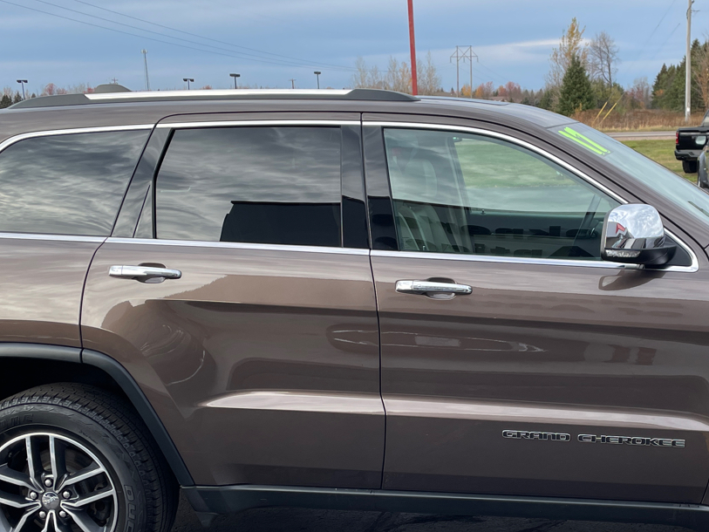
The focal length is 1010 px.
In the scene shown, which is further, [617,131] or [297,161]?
[617,131]

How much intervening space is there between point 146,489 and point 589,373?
1729 mm

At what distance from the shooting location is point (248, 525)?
4704 mm

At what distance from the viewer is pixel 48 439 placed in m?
3.98

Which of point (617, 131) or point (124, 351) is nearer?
point (124, 351)

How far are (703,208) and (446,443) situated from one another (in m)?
1.37

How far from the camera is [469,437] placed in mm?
3521

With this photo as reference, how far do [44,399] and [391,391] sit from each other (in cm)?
135

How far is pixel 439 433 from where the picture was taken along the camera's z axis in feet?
11.7

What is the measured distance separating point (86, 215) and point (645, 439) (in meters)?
2.24

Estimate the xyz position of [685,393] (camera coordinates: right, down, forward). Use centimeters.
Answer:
(114, 43, 334)

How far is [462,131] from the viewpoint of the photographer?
3710 millimetres

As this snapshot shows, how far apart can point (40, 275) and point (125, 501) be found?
0.90 meters

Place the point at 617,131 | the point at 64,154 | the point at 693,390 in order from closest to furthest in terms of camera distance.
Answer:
the point at 693,390 < the point at 64,154 < the point at 617,131

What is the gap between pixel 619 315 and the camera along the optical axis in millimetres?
3359

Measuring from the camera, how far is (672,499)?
3414 millimetres

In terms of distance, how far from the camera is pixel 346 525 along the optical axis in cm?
461

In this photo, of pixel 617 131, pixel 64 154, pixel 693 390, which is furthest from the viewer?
pixel 617 131

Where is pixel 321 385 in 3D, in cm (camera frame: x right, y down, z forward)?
(-12, 43, 365)

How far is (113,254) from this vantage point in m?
3.87

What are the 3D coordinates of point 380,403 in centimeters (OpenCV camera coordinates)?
(9, 49, 359)

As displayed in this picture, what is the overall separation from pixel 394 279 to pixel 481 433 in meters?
0.63
